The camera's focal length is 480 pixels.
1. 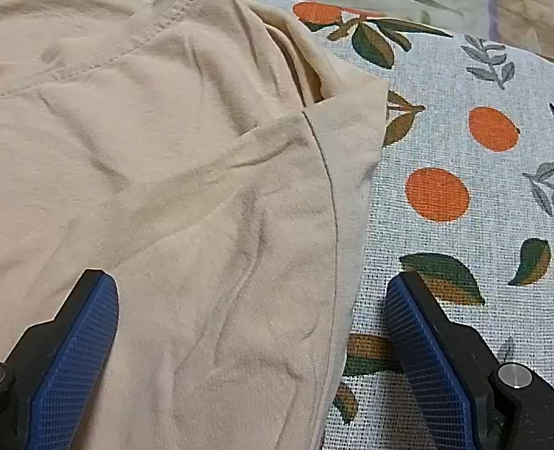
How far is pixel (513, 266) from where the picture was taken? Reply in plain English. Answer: Roughly 15.7cm from the viewpoint.
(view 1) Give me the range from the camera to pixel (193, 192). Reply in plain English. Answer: About 15.2cm from the camera.
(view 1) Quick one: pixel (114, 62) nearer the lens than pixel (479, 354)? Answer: No
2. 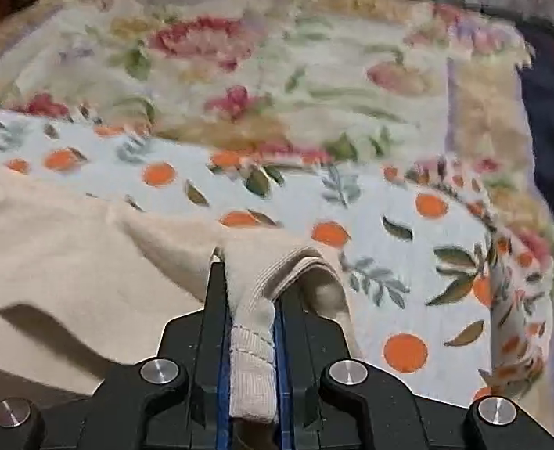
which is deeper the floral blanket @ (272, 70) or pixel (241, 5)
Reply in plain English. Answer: Pixel (241, 5), I'd say.
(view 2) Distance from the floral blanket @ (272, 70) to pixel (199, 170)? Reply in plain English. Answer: Straight line: 65.6cm.
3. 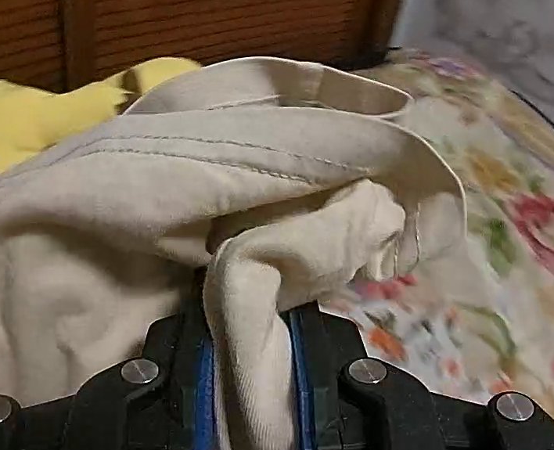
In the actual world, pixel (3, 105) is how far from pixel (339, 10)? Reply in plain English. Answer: Somewhere around 86.6cm.
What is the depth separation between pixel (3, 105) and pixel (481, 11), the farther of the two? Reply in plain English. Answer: Approximately 124.0cm.
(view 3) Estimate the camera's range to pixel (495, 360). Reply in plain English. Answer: Roughly 54.9cm.
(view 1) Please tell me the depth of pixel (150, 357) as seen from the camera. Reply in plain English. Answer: 12.1cm from the camera.
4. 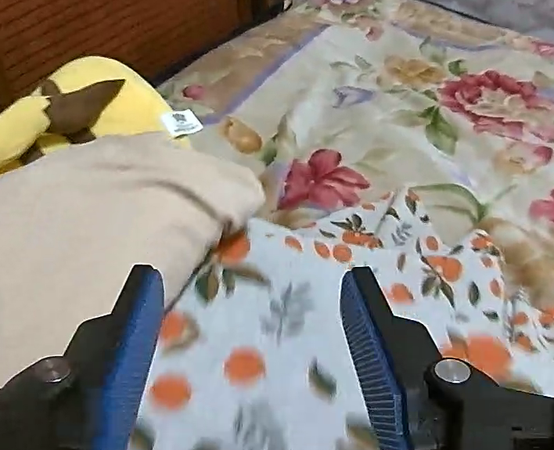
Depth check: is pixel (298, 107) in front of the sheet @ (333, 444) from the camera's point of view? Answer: No
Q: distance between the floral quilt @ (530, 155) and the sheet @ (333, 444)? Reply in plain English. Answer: Just about 69.9cm.
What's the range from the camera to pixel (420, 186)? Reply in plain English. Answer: Estimated at 69.3cm.
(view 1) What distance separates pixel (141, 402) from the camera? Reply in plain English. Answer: Roughly 11.4cm.
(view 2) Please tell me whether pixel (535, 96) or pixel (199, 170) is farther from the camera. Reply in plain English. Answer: Pixel (535, 96), I'd say.
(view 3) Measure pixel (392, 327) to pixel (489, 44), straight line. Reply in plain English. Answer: Close to 155.3cm.
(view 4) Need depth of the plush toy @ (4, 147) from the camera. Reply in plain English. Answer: Depth: 45.9cm.
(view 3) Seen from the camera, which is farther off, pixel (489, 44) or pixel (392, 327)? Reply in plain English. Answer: Pixel (489, 44) sits farther back.
